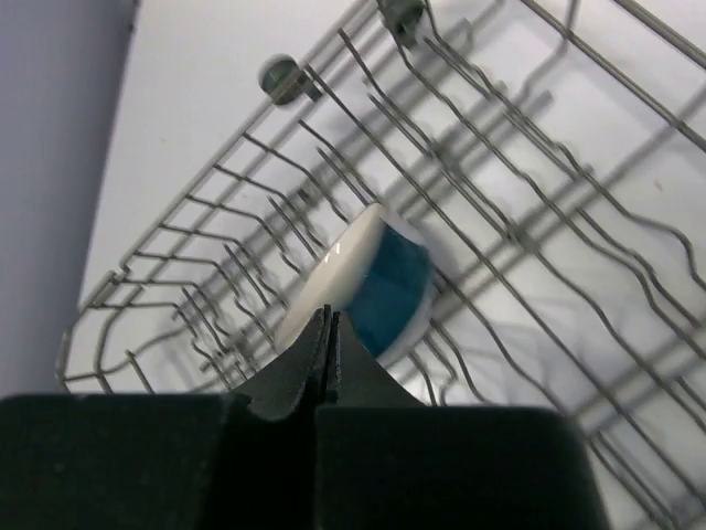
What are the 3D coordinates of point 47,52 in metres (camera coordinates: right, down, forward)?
(-0.299, -0.212, 0.421)

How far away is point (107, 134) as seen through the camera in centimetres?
49.1

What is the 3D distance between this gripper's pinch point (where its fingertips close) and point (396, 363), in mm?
191

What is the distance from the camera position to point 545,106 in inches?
12.00

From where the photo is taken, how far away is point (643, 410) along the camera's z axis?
0.886ft

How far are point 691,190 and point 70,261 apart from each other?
575mm

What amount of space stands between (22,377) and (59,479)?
1.819 feet

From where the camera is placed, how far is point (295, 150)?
0.372 metres

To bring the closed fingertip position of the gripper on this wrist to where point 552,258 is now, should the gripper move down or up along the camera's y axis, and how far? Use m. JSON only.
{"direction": "up", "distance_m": 0.024}

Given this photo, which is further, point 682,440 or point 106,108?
point 106,108

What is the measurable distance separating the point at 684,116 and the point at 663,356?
15.4 cm

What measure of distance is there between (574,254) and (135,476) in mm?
311

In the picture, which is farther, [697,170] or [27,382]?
[27,382]

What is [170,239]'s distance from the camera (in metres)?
0.412

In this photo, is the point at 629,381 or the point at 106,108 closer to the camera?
the point at 629,381

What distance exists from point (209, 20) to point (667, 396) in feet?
1.606

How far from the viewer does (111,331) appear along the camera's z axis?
43.3 cm

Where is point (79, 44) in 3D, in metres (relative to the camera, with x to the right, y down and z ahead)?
(-0.284, -0.234, 0.447)

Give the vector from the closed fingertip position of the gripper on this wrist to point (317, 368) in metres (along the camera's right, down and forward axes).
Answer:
(-0.001, 0.004, -0.056)

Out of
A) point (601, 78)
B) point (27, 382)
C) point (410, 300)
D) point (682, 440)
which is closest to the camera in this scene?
point (410, 300)

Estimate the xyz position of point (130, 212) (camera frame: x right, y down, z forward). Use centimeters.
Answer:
(-22.3, -5.6, 43.5)

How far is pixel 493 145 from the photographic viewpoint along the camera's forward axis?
315 millimetres

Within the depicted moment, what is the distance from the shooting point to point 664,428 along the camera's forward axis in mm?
266

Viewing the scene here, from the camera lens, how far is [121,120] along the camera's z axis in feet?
1.473

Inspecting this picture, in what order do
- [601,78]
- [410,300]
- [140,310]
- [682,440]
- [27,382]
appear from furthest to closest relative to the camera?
1. [27,382]
2. [140,310]
3. [601,78]
4. [682,440]
5. [410,300]

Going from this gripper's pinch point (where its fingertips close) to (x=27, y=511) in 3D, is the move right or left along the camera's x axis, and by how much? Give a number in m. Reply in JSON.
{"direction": "left", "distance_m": 0.016}

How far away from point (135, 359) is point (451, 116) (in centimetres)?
36.4
